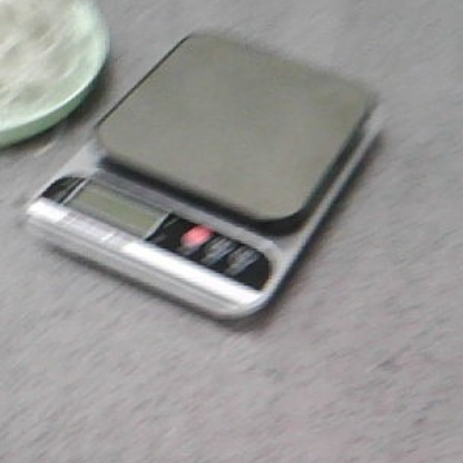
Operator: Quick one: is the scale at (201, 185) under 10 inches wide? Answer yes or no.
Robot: Yes.
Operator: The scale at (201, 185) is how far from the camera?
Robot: About 0.421 meters.
